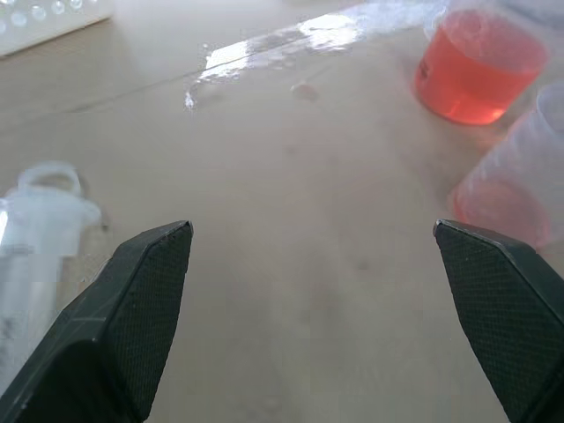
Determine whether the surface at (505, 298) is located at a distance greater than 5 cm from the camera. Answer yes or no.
yes
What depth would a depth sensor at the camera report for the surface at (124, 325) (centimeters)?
6.1
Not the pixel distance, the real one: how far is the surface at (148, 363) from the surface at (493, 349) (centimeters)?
7.1
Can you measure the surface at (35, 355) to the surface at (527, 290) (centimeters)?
8.5
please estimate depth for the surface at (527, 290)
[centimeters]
6.4
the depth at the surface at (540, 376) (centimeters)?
6.0
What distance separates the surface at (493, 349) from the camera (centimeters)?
7.3
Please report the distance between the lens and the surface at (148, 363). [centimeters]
6.9
